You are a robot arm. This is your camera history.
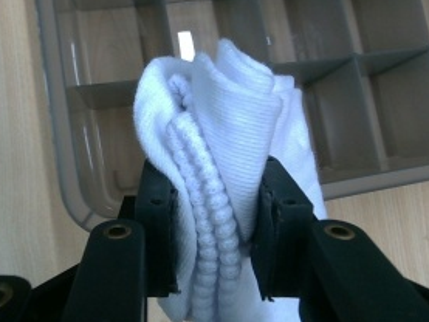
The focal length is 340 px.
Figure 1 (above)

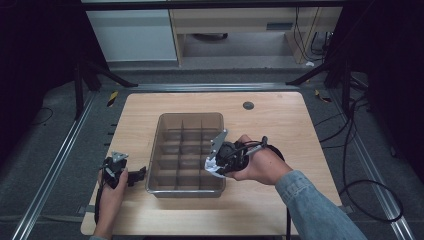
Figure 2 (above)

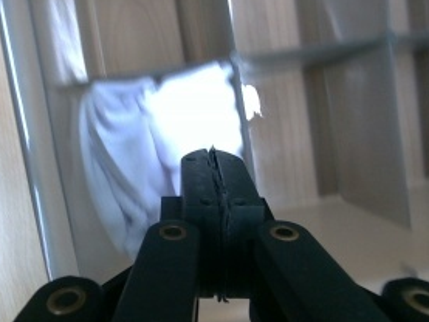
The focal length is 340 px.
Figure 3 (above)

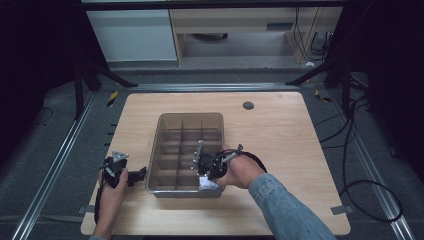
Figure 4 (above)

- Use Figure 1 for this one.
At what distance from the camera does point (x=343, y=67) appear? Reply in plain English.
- Approximately 23.6 centimeters.
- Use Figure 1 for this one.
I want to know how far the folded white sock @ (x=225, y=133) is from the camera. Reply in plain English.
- It's roughly 8.7 centimeters from the lens.
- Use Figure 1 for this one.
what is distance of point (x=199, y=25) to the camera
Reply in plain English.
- Its depth is about 25.2 centimeters.
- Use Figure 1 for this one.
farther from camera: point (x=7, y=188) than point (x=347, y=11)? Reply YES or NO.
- NO
